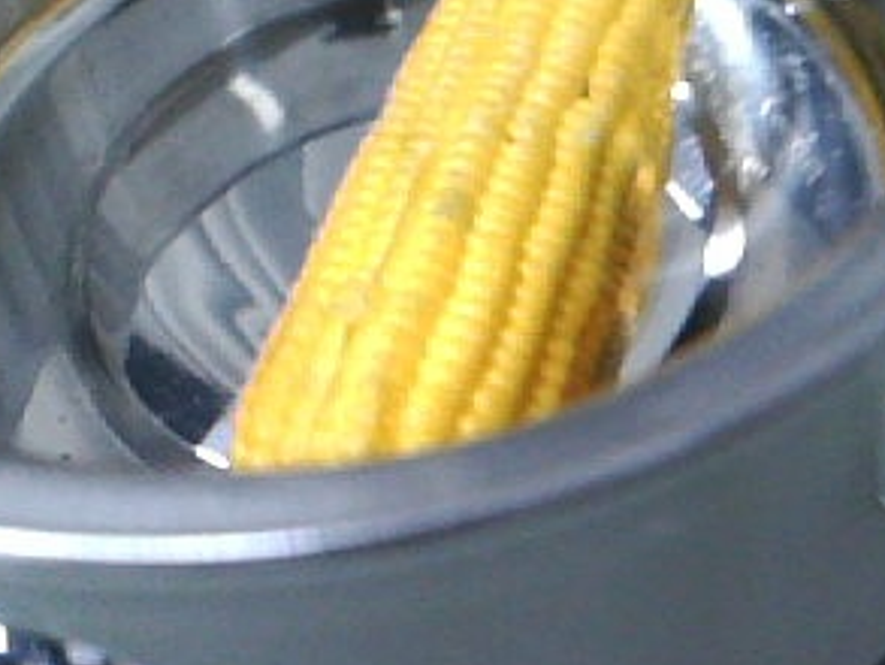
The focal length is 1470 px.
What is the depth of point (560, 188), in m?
0.23
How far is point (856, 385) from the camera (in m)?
0.17
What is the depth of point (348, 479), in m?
0.16
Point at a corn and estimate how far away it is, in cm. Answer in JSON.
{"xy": [484, 252], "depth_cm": 22.3}
